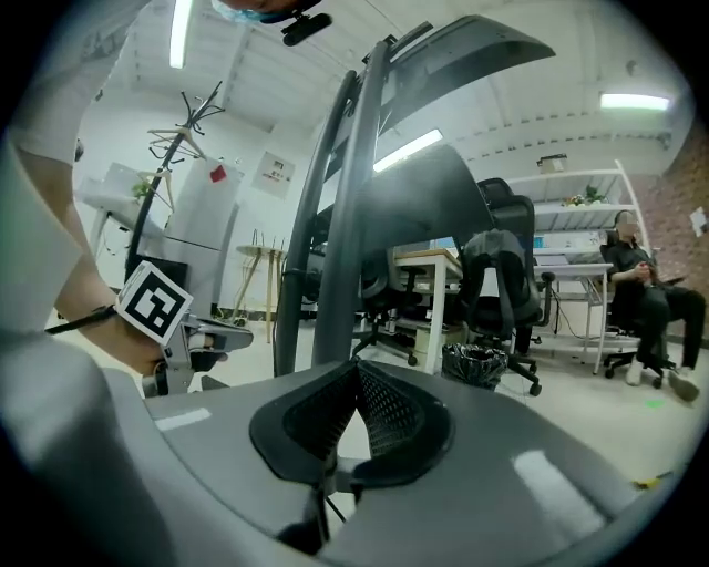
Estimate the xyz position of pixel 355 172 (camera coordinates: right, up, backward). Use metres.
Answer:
(-0.002, 0.167, -0.231)

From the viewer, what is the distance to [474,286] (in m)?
0.818

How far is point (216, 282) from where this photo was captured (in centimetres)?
148.2

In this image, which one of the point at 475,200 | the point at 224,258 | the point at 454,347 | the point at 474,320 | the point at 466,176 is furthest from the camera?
the point at 224,258

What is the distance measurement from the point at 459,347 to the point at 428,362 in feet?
1.274

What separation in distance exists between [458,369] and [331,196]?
112.05 inches

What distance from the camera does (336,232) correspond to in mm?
224

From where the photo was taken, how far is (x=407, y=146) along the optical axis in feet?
5.941

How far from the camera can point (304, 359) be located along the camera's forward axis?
0.992m

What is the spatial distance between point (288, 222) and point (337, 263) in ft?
7.045

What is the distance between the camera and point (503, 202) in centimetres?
67.9

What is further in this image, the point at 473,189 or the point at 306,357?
the point at 306,357

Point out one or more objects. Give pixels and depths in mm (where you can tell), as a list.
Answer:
- bin (479, 362): 387 mm
- seated person (644, 289)

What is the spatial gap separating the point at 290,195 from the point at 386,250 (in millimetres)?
1731

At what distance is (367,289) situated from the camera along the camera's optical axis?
1.068 m

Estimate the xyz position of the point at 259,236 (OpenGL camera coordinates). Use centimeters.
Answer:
(-115.0, 53.1, -179.8)

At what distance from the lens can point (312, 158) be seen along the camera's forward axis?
40.6 centimetres

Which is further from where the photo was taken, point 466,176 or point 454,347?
point 454,347
